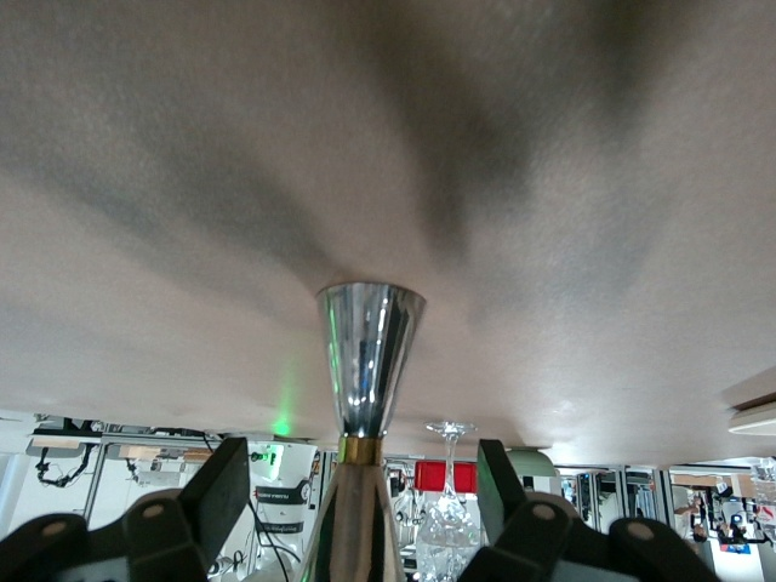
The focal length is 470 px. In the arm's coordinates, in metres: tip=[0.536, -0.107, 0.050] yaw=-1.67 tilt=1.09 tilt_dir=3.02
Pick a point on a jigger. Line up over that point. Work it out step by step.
Jigger: at (370, 352)
Going straight down, the gripper lands at: (370, 314)
Gap right in the image ≈ 0.002 m
Gap up in the image ≈ 0.021 m, ignoring height (the point only appears below the landing spot because of the viewpoint)
Image right, in the arm's axes = (cos(yaw), sin(yaw)) = (cos(-1.67), sin(-1.67)) = (-0.099, -0.995)
Image up, in the arm's axes = (-sin(yaw), cos(yaw)) = (0.995, -0.099)
Move = gap right × image right + gap up × image up = 0.002 × (-0.099, -0.995) + 0.021 × (0.995, -0.099) = (0.021, -0.004) m
Goal = tip + move = (0.536, -0.107) + (0.021, -0.004) = (0.557, -0.111) m
Length of the move = √(0.021² + (-0.004)²) = 0.021 m
Lined up before moving (within 0.02 m)? 0.021 ≥ 0.02, so no
